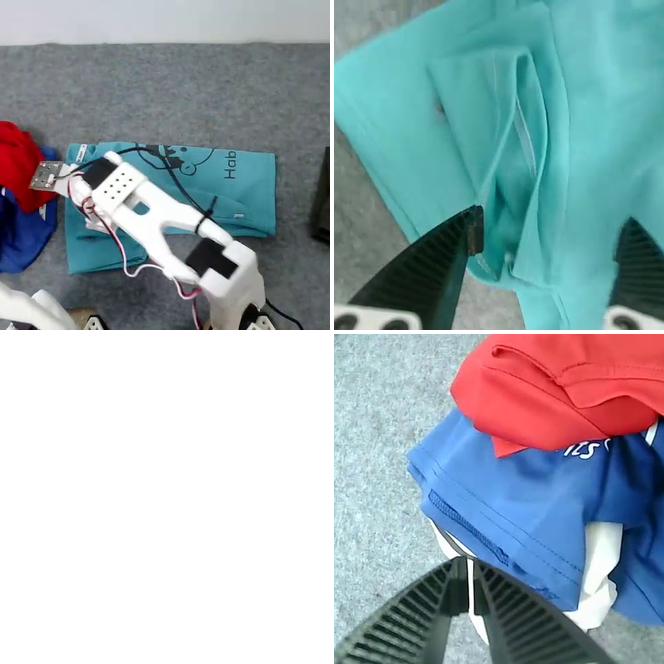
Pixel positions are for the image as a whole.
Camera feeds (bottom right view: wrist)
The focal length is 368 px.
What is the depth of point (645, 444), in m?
0.25
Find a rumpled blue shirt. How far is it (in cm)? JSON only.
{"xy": [541, 511], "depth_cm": 21.0}
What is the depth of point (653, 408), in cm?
19.4
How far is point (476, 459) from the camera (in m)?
0.27
